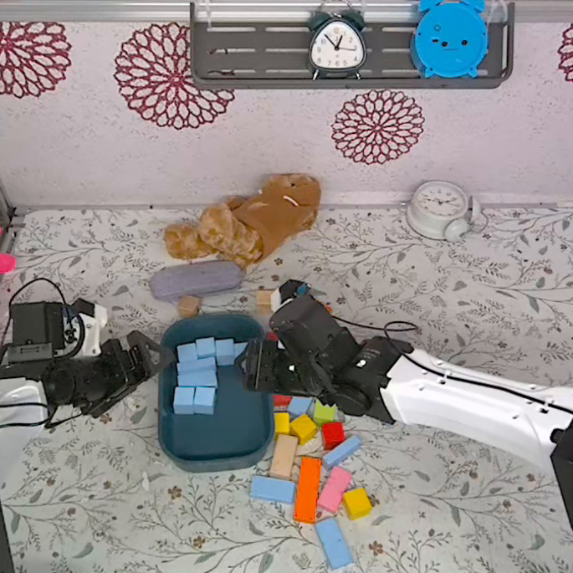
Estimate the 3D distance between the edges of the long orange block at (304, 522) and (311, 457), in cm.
8.9
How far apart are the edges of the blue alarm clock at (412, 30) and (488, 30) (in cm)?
10.9
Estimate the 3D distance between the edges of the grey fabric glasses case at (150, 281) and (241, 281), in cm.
16.2
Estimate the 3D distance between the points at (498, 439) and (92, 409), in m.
0.515
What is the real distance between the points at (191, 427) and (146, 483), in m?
0.102
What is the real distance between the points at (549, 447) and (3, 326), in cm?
89.1
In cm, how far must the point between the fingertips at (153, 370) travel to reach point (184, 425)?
10.6
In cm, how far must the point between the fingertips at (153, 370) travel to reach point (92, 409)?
10.8
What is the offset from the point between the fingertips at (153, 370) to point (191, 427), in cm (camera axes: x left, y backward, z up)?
-5.0, -4.2, -9.3
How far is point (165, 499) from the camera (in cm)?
87.8
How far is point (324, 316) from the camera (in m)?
0.674
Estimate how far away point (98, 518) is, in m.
0.861
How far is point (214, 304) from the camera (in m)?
1.091
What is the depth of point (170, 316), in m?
1.076
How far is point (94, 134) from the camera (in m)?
1.154
